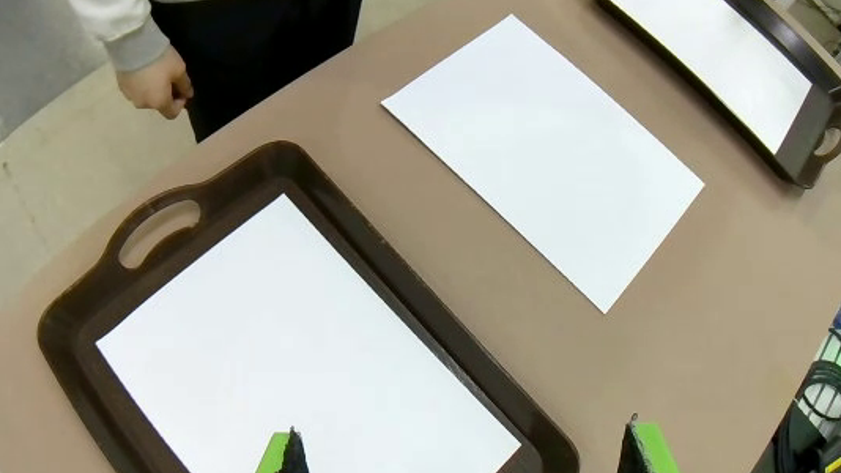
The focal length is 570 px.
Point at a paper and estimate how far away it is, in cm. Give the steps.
Pixel: (533, 134)
Edges: (450, 56), (655, 249)
Apparent size = √((655 − 450)² + (249 − 56)²) = 282 px
True size ≈ 29.3 cm
Depth = focal length × true size ÷ apparent size = 570 × 29.3 ÷ 282 = 59.2 cm
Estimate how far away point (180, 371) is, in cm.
41.6
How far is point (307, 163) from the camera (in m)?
0.479
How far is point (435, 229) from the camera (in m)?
0.508
